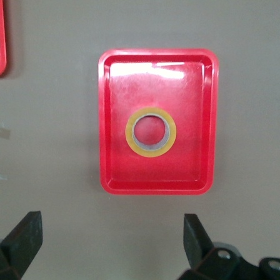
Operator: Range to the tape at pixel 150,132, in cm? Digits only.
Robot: 57.9
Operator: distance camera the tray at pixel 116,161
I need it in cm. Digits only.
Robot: 58.9
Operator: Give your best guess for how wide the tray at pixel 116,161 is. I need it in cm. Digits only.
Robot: 26.4
